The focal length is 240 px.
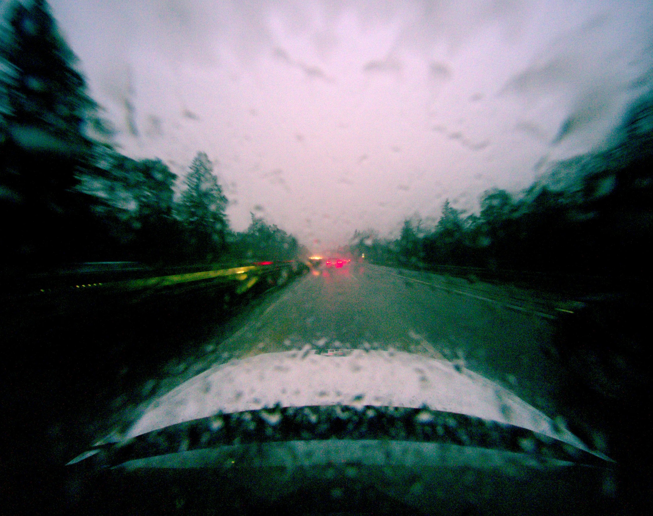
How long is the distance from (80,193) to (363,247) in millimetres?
65009

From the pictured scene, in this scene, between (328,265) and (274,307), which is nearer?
(274,307)

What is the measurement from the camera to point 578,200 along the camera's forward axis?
1422 cm

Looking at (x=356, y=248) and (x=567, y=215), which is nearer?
(x=567, y=215)

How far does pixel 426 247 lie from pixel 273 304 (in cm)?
3162

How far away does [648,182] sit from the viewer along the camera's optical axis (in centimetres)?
1315

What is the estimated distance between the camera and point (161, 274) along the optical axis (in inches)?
222

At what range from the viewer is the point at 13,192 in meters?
25.7

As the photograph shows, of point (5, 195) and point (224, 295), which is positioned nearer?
point (224, 295)

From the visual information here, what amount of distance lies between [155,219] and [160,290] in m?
38.3

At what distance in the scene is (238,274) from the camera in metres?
9.98

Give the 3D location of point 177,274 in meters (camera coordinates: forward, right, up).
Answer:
(6.22, -3.91, -0.44)

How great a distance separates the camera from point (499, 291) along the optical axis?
14130 mm

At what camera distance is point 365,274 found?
79262 millimetres

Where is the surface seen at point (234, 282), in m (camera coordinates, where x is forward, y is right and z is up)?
(9.51, -3.76, -1.00)

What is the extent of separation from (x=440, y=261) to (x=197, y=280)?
107ft

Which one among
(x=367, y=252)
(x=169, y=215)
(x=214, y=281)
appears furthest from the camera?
(x=367, y=252)

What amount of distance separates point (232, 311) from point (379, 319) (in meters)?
4.10

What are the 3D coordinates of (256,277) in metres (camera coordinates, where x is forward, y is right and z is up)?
(11.06, -3.40, -0.94)

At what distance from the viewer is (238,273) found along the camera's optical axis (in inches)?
404

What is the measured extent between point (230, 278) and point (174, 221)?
121 feet

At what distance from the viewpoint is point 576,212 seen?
14.3 m

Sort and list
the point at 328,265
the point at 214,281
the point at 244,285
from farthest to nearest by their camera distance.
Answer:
the point at 328,265 → the point at 244,285 → the point at 214,281
